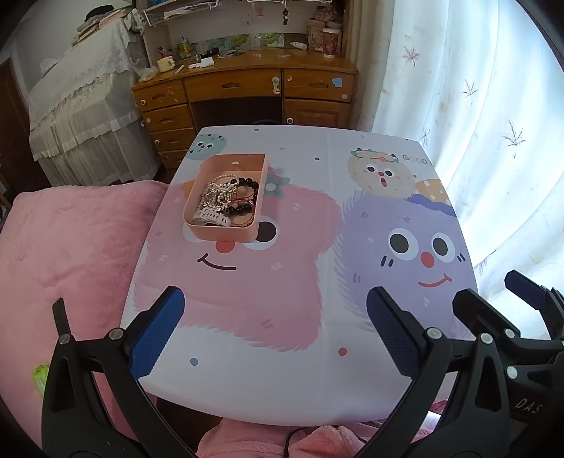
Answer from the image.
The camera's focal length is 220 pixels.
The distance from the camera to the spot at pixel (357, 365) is 25 centimeters.
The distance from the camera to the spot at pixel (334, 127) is 104 centimeters.
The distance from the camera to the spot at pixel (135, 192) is 63 centimeters.
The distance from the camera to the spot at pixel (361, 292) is 31 centimeters.
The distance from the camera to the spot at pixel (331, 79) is 82 centimeters.
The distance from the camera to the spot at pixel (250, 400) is 22 centimeters.
